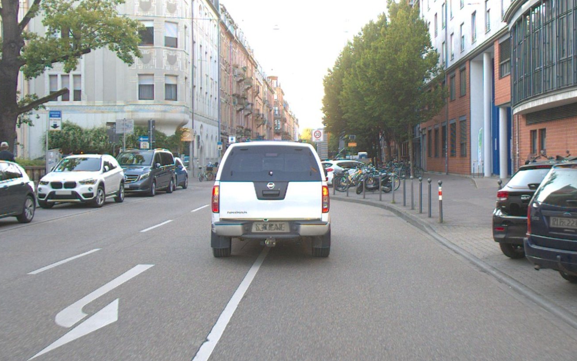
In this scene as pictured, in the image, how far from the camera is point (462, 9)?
4573 centimetres

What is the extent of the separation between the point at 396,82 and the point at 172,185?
17193 millimetres

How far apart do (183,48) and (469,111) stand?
2138 cm

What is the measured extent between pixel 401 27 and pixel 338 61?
82.9ft

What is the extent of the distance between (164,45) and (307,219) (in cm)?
4323

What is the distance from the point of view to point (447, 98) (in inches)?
2025

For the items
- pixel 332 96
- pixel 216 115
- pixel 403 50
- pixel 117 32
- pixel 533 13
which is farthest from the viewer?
pixel 216 115

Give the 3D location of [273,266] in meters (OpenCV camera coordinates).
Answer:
(-0.21, 1.18, 10.38)

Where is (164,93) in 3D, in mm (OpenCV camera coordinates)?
(-8815, -5895, 51370)

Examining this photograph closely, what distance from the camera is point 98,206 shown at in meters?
22.7

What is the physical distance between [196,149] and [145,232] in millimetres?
47077

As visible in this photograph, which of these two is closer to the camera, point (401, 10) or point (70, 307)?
point (70, 307)

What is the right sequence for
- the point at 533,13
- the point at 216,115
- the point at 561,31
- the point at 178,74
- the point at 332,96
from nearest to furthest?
the point at 561,31, the point at 533,13, the point at 178,74, the point at 332,96, the point at 216,115

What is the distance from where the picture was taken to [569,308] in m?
7.17

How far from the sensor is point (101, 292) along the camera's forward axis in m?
8.42

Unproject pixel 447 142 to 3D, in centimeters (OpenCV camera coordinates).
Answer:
(1155, -260, 5137)

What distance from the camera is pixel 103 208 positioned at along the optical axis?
73.9 ft

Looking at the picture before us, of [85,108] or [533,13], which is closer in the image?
[533,13]

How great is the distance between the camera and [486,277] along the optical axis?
31.1ft

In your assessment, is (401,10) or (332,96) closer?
(401,10)

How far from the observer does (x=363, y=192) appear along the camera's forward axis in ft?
101

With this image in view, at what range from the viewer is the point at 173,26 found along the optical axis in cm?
5209

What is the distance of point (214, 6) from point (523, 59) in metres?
49.9
